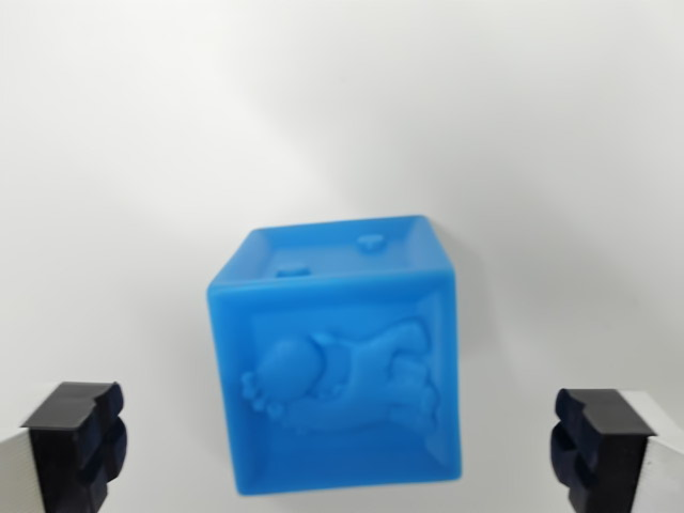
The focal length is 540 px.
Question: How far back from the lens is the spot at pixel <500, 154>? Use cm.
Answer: around 15.9cm

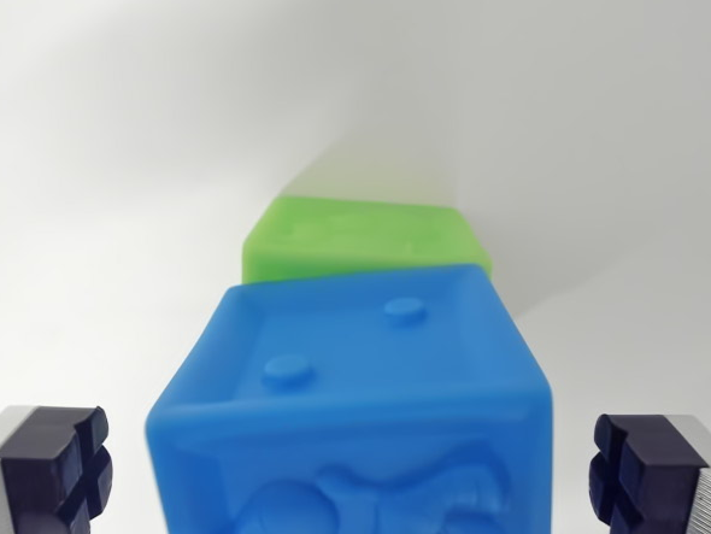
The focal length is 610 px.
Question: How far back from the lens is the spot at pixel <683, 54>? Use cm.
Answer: around 16.4cm

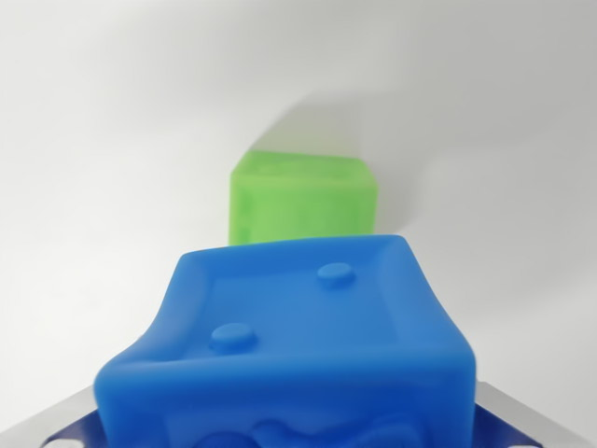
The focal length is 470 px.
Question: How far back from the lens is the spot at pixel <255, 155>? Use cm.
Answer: around 20.9cm

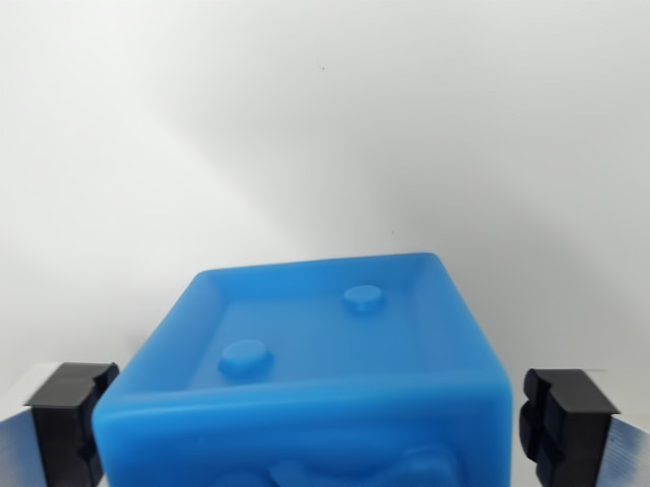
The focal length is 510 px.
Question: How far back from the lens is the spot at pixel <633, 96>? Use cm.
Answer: around 10.5cm

